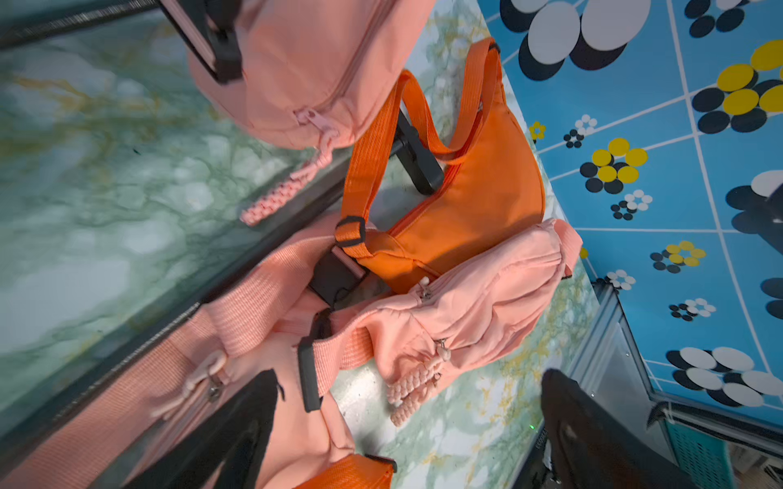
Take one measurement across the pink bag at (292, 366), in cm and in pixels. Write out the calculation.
Real span ≈ 15.3 cm
Endpoints: (239, 284), (350, 454)
Span in the image = √((350 − 239)² + (454 − 284)²) = 203 px
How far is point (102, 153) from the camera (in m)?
0.192
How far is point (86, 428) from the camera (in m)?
0.176
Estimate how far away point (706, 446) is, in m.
0.581
